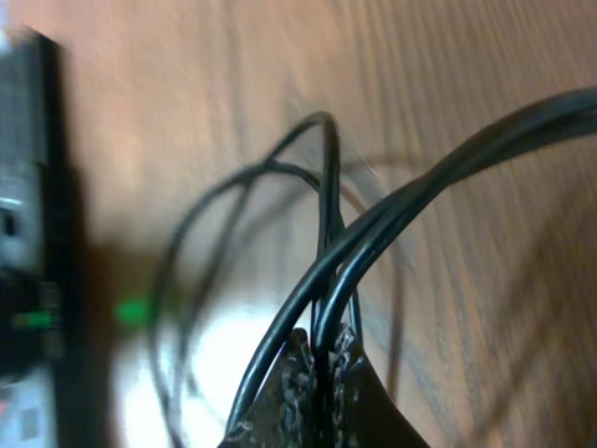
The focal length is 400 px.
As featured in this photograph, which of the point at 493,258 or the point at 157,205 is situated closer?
the point at 493,258

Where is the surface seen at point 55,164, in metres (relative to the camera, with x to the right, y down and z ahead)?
(-0.161, -0.039, 0.272)

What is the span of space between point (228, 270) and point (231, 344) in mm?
39

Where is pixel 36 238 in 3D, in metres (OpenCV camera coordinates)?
(-0.156, 0.009, 0.244)

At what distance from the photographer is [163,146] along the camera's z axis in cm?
25.3

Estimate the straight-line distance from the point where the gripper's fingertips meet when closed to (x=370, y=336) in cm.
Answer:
10.0

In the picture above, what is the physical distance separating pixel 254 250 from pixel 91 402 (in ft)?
0.45

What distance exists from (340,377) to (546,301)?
13.2 cm

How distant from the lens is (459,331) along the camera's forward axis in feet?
0.57

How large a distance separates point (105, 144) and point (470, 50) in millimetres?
230

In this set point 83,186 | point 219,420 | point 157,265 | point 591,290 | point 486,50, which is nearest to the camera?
point 591,290

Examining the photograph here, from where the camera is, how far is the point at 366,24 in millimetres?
211

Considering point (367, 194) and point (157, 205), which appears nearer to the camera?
point (367, 194)

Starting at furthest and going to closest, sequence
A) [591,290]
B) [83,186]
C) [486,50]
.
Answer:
[83,186] → [486,50] → [591,290]

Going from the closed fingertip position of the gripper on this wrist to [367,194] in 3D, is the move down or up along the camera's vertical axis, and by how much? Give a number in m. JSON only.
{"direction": "up", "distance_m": 0.049}

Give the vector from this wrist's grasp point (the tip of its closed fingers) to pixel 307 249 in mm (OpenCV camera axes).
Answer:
(2, -21, 112)

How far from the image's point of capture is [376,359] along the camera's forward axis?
186mm

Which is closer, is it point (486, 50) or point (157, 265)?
point (486, 50)

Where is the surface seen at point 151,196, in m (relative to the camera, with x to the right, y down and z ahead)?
(-0.091, -0.017, 0.252)

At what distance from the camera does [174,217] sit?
24.3 cm

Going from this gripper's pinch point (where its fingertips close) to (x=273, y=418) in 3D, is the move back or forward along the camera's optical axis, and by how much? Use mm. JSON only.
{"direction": "back", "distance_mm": 37}

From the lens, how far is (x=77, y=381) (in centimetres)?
24.0

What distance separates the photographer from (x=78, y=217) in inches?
10.78

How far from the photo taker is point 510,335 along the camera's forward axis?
0.17 metres

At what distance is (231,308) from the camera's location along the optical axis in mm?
219

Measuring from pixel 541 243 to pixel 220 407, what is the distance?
0.575ft

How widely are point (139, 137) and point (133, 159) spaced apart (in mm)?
15
